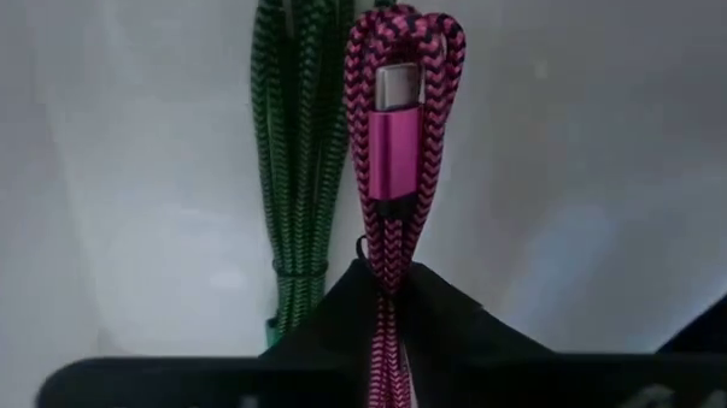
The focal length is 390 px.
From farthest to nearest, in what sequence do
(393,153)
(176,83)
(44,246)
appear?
(44,246)
(176,83)
(393,153)

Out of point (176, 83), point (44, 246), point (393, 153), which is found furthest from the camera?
point (44, 246)

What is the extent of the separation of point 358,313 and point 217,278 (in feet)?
0.337

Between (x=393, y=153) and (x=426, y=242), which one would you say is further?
(x=426, y=242)

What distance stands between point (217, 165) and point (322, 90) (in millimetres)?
45

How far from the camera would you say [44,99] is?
103 mm

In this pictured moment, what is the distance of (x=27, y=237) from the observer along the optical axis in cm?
12.5

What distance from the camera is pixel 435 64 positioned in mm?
74

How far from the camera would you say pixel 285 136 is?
0.362ft

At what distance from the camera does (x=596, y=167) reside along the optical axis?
14.0cm

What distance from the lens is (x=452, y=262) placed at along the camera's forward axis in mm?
162

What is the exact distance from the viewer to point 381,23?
7.1cm

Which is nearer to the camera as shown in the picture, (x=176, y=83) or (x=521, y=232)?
(x=176, y=83)

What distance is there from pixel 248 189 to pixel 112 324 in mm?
94

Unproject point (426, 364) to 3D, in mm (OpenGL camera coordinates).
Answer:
(13, -33, -80)

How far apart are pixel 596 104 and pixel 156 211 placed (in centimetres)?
14.9

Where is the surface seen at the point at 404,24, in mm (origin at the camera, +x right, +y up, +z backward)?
(7, 32, -71)

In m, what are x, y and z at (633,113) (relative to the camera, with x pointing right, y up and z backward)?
(0.087, 0.029, -0.127)

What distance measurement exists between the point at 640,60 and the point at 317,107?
0.314ft

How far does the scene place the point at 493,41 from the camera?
0.114 meters

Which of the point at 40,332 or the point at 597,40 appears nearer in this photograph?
the point at 597,40

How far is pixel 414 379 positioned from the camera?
89 mm

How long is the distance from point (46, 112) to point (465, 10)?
0.119 m
